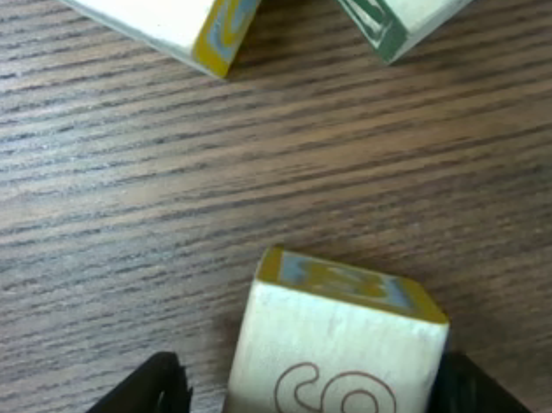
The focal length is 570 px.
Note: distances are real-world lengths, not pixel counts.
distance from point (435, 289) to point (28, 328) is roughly 0.08 meters
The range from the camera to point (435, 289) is 0.11 meters.
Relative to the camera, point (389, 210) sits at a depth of 0.11 meters.
